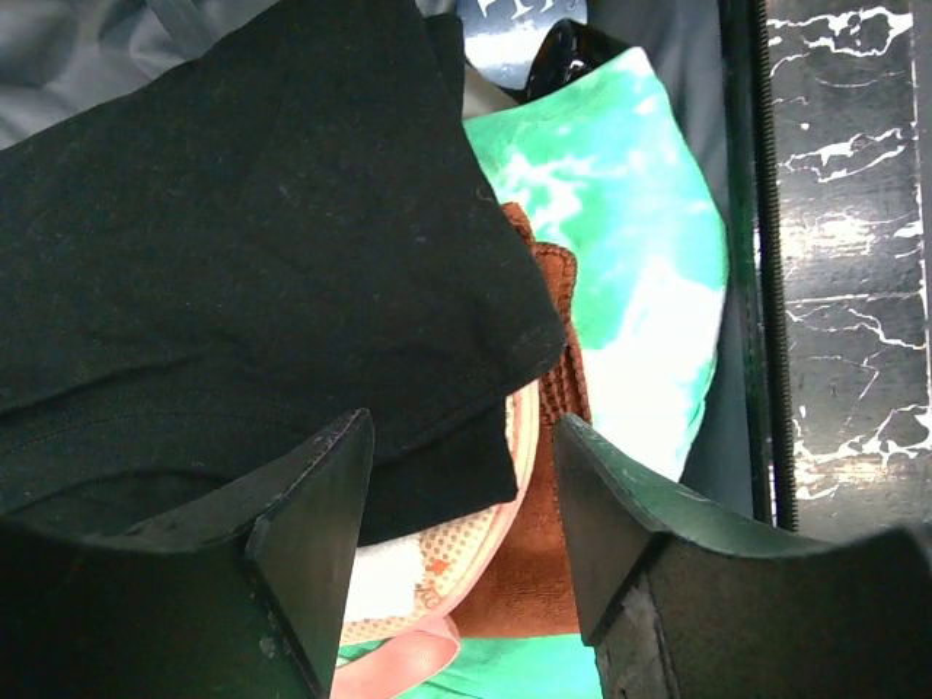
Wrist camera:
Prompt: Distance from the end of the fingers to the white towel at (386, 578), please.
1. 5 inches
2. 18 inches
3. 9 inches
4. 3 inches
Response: 4

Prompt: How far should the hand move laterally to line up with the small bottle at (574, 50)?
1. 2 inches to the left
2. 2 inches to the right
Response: 2

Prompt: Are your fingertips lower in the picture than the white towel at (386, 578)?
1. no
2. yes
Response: 1

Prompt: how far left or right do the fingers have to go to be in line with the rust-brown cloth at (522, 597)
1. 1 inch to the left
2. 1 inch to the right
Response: 2

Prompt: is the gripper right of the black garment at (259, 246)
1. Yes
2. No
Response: 1

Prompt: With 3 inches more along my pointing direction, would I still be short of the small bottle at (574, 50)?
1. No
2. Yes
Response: 2

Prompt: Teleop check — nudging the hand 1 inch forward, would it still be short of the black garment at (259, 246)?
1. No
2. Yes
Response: 2

